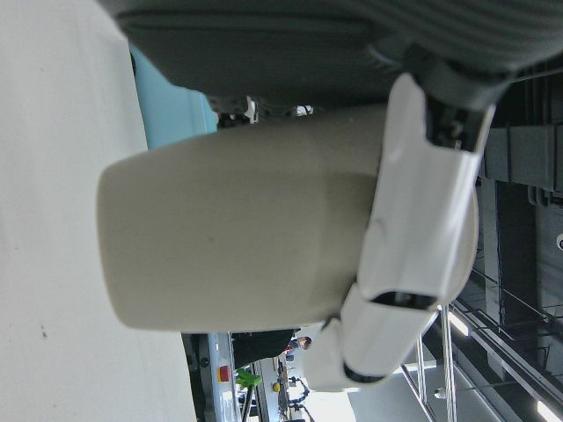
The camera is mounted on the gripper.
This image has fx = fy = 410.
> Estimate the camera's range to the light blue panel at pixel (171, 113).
Approximately 0.575 m.
